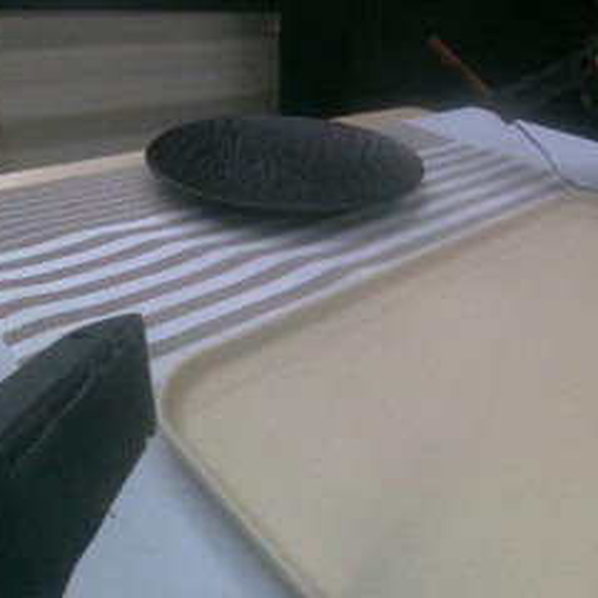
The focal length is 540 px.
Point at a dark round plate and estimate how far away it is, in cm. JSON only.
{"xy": [272, 163], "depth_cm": 43.7}
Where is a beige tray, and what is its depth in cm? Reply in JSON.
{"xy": [419, 439], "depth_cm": 21.0}
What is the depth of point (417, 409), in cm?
22.2
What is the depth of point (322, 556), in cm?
16.5
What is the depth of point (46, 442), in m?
0.062
